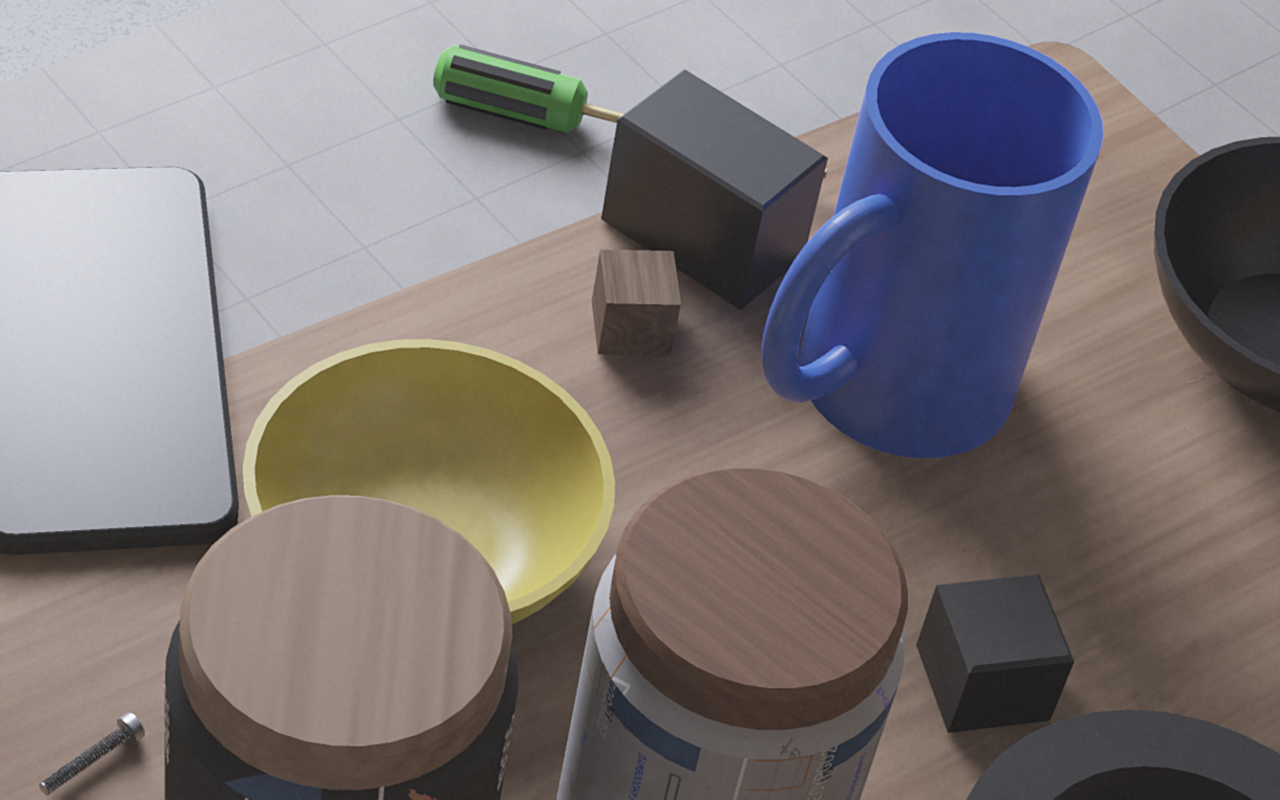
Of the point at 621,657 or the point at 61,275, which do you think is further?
the point at 61,275

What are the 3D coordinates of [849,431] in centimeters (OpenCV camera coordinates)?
(6.1, 0.9, 79.5)

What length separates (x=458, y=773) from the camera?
57.8 cm

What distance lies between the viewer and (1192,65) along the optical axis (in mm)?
934

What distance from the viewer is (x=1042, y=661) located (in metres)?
0.712

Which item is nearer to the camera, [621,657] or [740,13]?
[621,657]

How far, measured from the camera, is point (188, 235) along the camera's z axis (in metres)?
0.805

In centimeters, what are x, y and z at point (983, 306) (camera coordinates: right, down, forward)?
(9.4, -2.6, 74.9)

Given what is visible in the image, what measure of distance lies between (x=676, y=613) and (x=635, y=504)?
16.7 centimetres

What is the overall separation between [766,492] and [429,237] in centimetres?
23.2

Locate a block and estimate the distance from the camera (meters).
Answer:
(635, 302), 0.791 meters

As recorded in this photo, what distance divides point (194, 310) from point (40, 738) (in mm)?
148

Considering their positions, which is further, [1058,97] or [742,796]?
[1058,97]

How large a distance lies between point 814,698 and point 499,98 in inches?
12.58

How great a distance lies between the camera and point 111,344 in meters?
0.773

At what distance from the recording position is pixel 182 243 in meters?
0.803

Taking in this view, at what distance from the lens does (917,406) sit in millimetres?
778

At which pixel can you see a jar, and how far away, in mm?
(340, 661), 571 mm

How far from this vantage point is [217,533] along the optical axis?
0.736 m
